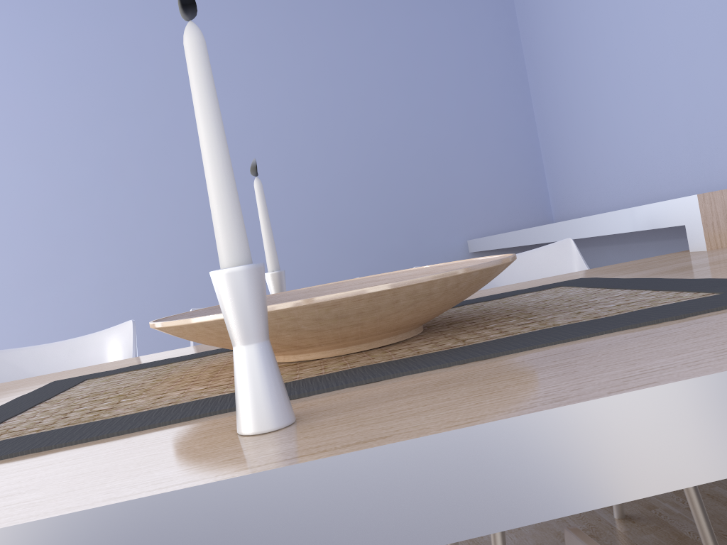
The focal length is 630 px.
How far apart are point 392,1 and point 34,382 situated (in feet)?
8.51

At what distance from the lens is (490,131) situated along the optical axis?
317 cm

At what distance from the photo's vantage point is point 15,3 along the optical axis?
2932 mm

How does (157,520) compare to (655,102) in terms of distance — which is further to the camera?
(655,102)

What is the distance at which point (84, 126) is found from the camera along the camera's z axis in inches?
117

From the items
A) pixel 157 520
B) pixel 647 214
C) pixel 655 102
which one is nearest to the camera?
pixel 157 520

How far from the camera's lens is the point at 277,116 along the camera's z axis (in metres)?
3.06

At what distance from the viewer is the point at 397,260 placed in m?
3.11

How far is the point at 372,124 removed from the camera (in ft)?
10.2

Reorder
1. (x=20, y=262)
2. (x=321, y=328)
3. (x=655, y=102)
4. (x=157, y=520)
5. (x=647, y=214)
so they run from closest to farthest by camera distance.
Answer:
(x=157, y=520) < (x=321, y=328) < (x=647, y=214) < (x=655, y=102) < (x=20, y=262)

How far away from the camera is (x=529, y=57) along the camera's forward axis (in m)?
3.13

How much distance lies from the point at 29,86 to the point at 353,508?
316 cm

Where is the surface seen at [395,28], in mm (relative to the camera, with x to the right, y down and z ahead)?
(156, -1211, 3117)

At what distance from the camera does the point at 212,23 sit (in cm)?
302

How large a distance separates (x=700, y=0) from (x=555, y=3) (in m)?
0.97

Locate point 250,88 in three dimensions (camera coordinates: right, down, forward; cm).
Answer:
(-54, -89, 304)

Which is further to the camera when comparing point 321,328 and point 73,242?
point 73,242

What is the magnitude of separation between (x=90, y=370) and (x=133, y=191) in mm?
1947

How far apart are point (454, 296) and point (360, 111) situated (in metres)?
2.51

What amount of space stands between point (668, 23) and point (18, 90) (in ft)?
9.00

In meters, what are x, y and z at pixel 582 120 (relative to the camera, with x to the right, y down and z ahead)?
(0.94, -0.65, 2.71)

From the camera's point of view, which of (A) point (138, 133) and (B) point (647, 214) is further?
(A) point (138, 133)

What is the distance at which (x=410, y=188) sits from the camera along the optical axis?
3.12 m
